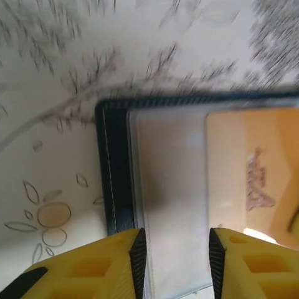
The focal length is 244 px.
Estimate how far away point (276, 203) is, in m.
0.139
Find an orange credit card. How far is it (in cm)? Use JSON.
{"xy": [255, 175], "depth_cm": 13.2}
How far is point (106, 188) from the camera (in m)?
0.109
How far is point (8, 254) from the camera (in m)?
0.098
